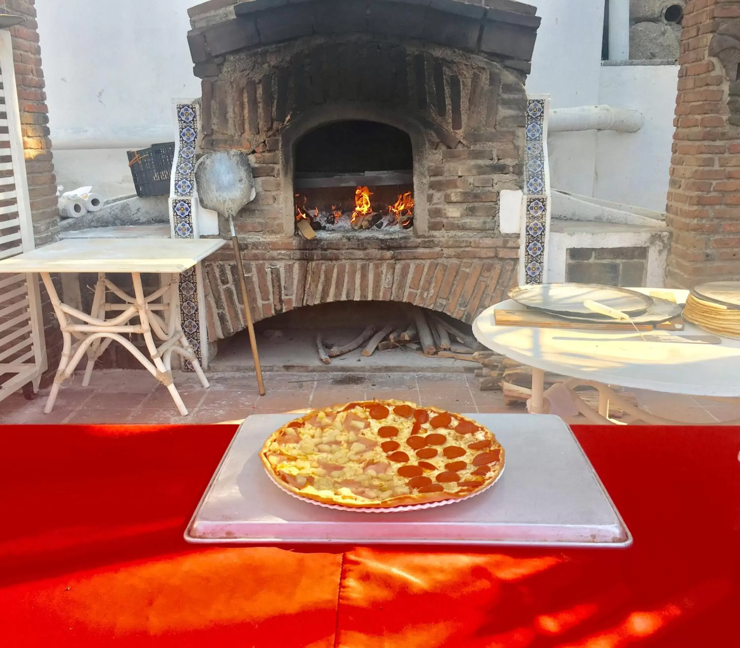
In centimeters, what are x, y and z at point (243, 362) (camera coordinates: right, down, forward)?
(-82, 25, 464)

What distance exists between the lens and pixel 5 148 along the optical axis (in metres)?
3.98

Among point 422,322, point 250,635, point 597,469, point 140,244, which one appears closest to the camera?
point 250,635

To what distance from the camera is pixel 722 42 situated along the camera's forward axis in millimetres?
3959

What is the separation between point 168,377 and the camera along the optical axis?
388 centimetres

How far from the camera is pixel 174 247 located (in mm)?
3943

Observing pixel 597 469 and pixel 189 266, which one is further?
pixel 189 266

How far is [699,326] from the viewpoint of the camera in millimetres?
2201

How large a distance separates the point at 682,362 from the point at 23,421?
134 inches

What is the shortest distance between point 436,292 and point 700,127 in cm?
178

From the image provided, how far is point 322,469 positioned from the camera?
1389 mm

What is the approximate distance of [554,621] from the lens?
1039mm

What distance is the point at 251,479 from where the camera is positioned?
4.46ft

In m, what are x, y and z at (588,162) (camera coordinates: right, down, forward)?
(1.95, -1.45, 6.43)

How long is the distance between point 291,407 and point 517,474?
277cm

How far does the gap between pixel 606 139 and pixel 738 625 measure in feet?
19.6

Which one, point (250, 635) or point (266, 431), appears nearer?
point (250, 635)

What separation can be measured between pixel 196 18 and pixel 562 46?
130 inches

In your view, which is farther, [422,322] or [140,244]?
[422,322]

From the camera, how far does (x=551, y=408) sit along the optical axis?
2.77 m

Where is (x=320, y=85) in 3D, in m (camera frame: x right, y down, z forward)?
(-0.29, -1.39, 4.19)

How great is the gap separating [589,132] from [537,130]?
2.38m

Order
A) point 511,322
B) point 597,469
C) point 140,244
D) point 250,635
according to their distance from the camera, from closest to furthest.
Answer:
point 250,635 → point 597,469 → point 511,322 → point 140,244
